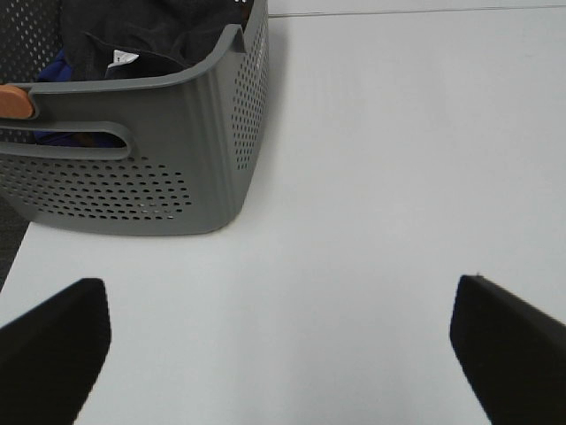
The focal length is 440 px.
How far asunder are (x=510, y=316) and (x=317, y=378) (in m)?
0.276

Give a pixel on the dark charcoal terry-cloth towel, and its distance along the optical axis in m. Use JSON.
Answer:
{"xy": [151, 36], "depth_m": 0.482}

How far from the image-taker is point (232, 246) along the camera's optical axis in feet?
1.393

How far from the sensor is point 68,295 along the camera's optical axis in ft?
0.338

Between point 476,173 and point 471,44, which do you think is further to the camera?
point 471,44

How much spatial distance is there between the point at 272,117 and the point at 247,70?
0.476 feet

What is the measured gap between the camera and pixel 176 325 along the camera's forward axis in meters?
0.377

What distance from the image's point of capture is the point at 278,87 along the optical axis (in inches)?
22.82

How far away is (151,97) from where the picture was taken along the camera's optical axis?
0.939 ft

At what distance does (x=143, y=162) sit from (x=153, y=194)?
1.68 inches

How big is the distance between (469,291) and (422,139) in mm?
421

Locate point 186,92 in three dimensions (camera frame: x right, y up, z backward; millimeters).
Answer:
(-63, 67, -289)

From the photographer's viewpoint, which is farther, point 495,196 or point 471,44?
point 471,44

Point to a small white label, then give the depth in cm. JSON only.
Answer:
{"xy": [125, 57], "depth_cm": 43.3}

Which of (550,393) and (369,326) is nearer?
(550,393)

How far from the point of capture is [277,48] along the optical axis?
2.088 ft

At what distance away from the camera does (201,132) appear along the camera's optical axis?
32.4 centimetres

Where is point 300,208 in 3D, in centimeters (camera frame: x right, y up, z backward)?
(2.0, -1.6, -45.1)

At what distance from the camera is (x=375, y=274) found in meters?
0.399
